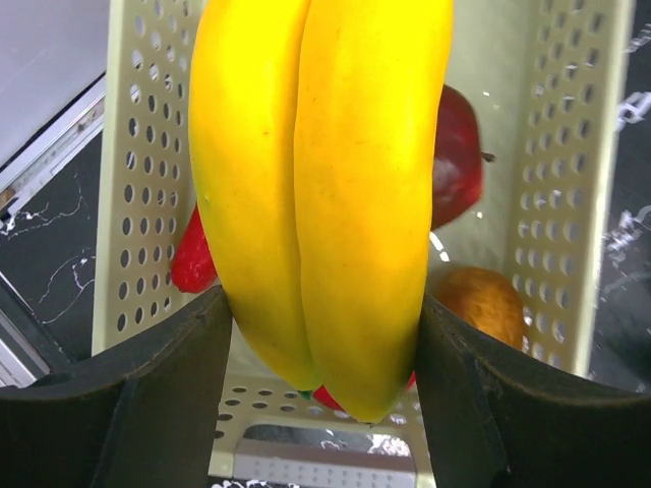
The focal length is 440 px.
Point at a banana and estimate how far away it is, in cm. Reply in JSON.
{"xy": [374, 43], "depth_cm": 9.5}
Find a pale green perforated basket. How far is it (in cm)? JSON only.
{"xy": [536, 65], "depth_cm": 23.6}
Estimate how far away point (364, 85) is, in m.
0.097
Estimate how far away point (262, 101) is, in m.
0.107
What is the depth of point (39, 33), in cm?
25.1
